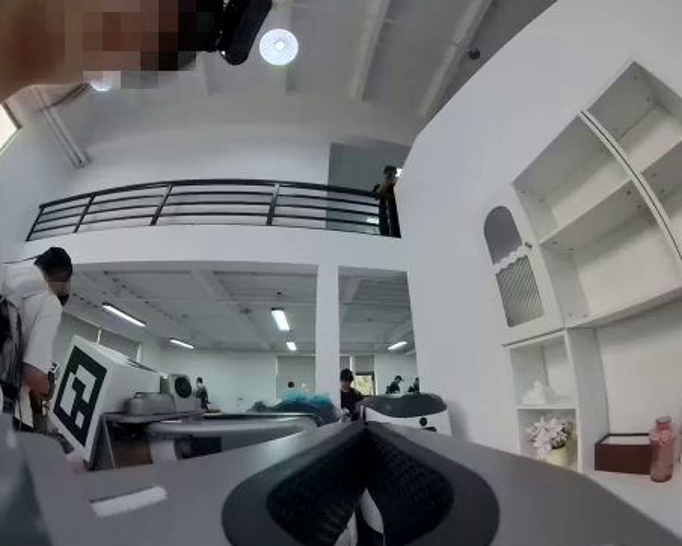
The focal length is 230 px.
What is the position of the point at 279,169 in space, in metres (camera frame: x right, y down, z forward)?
(-0.972, -1.626, 3.486)

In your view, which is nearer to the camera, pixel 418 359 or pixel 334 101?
pixel 418 359

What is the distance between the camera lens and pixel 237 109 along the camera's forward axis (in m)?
3.655

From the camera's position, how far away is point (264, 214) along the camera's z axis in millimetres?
2883

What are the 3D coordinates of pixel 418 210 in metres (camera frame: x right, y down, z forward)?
(0.808, -0.680, 2.315)

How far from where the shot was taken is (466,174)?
1482 mm

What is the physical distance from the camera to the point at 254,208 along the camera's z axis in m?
2.958

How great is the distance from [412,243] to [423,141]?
1.170 m

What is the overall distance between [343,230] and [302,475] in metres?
3.087

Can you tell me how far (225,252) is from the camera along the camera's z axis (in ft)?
7.783

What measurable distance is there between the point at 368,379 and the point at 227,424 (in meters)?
5.672

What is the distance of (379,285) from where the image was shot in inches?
124.13

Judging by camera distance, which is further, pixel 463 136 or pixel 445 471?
pixel 463 136

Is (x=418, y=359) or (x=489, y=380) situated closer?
(x=489, y=380)

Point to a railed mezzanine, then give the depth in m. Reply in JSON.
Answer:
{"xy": [208, 202], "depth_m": 2.924}

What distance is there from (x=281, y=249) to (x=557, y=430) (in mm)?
2538

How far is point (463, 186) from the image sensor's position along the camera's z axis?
151.1 centimetres

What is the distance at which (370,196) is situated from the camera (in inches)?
128.18
